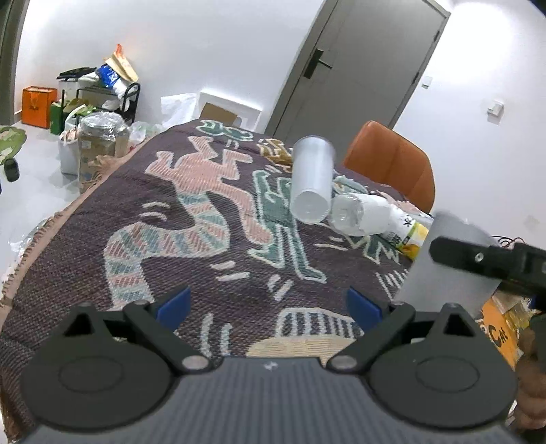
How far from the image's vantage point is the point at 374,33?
4.014ft

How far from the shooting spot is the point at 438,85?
119.5 centimetres

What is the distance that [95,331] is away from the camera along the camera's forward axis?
0.063 meters

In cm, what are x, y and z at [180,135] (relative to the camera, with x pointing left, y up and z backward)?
(16.2, 16.6, -41.6)

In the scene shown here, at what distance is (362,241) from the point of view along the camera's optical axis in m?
0.367

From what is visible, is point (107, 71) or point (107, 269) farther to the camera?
point (107, 71)

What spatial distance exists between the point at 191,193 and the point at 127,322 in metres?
0.236

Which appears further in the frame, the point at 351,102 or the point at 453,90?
the point at 351,102

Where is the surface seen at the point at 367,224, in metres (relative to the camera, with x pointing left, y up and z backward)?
(-0.134, 0.004, -0.333)

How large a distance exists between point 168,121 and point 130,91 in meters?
0.366

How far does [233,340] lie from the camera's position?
182 mm

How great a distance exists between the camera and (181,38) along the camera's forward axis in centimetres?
124.2

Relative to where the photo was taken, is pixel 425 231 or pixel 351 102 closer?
pixel 425 231

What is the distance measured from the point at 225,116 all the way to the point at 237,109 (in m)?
0.095

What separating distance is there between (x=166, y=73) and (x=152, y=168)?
154.7 cm

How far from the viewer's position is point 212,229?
0.267m

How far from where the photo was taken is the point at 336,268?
0.992 feet

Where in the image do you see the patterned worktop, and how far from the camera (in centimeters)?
[205, 239], 25.1 centimeters
